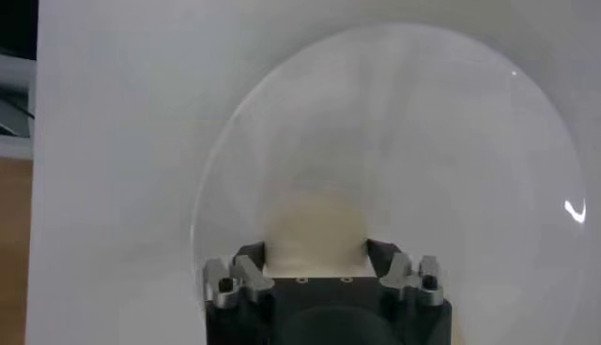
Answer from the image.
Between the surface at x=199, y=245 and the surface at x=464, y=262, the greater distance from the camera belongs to the surface at x=464, y=262.
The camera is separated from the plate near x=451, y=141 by 0.245 metres.
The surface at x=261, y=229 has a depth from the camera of 0.241 metres.
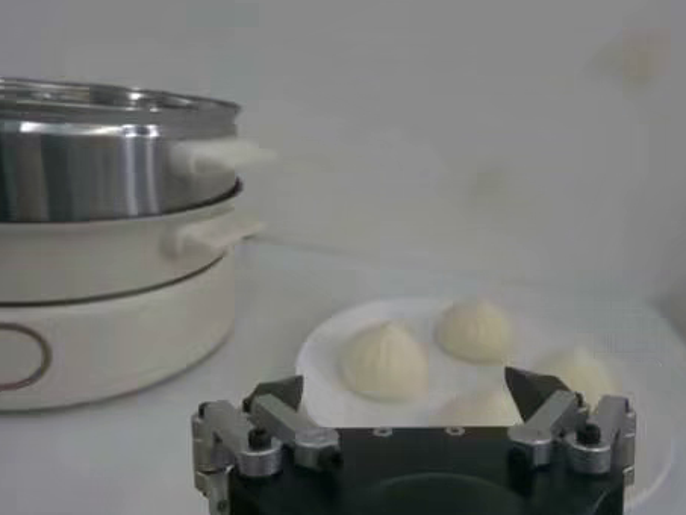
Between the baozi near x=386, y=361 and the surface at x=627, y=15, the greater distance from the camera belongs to the surface at x=627, y=15.
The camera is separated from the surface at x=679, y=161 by 0.616 metres.
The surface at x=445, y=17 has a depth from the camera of 0.633 metres.
